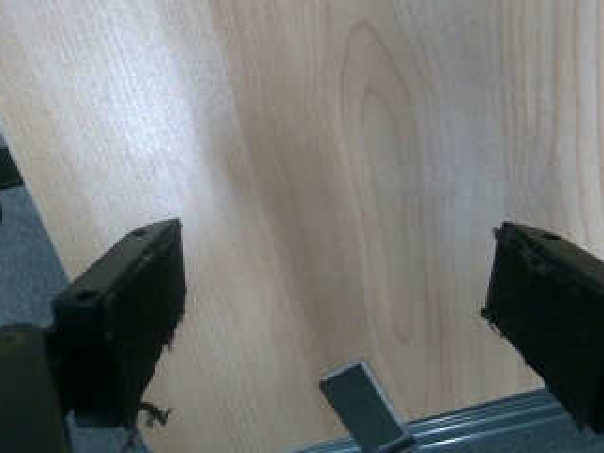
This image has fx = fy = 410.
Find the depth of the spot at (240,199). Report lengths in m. 0.151
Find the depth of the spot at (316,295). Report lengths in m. 0.165
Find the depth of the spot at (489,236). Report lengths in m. 0.163
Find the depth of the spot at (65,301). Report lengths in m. 0.063
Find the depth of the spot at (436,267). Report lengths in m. 0.165
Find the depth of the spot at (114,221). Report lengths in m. 0.149
